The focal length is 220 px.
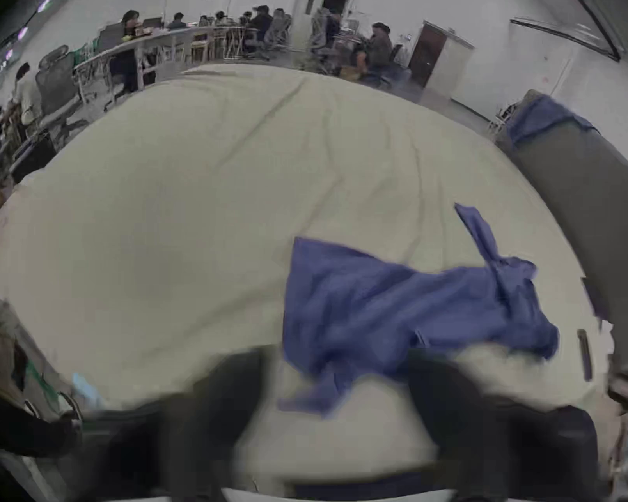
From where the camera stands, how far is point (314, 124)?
1.721 ft

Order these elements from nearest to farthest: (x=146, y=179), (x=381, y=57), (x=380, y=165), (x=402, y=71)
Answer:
(x=146, y=179) < (x=380, y=165) < (x=381, y=57) < (x=402, y=71)

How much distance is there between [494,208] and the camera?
18.86 inches

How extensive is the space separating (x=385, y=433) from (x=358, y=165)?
1.520 ft

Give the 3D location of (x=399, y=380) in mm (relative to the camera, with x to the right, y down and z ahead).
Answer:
(94, 149, 212)

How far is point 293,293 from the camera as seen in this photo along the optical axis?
0.255 m

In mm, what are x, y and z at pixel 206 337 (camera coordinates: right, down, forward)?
(-118, 93, 213)

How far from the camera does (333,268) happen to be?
0.909 ft

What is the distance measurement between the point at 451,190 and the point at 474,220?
105 mm

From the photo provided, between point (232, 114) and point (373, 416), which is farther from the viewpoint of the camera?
point (232, 114)

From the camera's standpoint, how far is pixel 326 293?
25.0 centimetres

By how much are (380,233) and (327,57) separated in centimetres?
415.5

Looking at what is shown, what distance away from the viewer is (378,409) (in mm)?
192

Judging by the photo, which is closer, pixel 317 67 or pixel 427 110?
pixel 427 110

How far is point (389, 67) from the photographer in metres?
3.002

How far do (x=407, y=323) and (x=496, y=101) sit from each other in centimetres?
869.6

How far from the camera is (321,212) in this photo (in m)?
0.343

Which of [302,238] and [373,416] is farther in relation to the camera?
[302,238]

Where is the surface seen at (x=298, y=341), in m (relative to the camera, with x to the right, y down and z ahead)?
(-0.017, 0.095, 0.223)

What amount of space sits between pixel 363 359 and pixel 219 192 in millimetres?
316

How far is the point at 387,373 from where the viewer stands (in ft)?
0.692

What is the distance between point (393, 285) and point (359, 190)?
0.201m

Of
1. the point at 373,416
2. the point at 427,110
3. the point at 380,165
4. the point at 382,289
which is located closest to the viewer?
the point at 373,416
